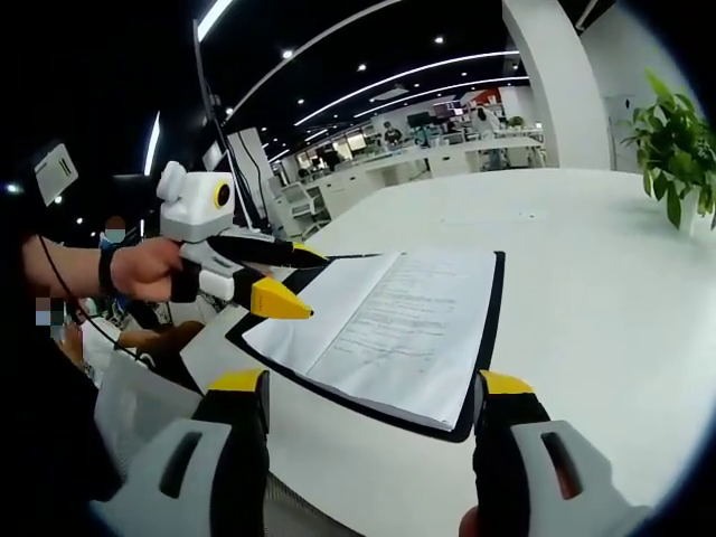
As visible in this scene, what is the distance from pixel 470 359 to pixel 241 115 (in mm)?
5190

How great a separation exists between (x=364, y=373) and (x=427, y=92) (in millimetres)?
6931

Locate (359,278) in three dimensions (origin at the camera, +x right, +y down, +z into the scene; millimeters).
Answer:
(-14, 8, 444)

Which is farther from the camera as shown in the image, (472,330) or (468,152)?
(468,152)

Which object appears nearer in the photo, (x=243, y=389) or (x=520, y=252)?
(x=243, y=389)

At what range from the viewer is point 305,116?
4.660 metres

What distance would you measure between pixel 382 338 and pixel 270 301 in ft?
0.524

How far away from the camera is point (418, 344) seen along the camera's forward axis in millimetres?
257

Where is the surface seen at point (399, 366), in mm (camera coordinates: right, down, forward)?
(35, 99, 238)

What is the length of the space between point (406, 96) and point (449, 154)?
176.20 inches

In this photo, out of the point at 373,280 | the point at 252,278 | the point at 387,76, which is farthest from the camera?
the point at 387,76

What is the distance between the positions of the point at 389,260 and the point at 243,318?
1.146 ft

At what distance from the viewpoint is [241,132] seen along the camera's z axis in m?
3.752

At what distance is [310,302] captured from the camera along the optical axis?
431 mm

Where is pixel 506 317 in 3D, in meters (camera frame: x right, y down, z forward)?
(0.170, 0.053, 0.251)

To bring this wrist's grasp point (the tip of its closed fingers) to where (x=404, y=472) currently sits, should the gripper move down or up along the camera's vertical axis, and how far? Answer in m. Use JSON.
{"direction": "down", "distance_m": 0.106}

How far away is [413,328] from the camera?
11.21 inches

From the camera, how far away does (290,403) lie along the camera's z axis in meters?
0.247

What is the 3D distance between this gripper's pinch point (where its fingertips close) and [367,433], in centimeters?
11.3

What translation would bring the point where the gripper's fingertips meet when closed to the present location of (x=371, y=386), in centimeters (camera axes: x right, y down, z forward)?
(0.1, 5.5, 10.0)

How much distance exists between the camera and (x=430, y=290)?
338mm

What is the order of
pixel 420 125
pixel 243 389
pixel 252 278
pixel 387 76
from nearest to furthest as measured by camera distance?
1. pixel 243 389
2. pixel 252 278
3. pixel 387 76
4. pixel 420 125

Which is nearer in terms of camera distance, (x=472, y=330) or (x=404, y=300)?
(x=472, y=330)

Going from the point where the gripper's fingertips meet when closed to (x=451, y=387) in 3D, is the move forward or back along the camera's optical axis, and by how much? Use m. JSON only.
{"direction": "forward", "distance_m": 0.067}

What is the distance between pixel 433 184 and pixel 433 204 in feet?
1.006

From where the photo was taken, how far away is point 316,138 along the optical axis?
5.130 meters

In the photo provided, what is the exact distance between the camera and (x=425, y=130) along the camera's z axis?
15.716 ft
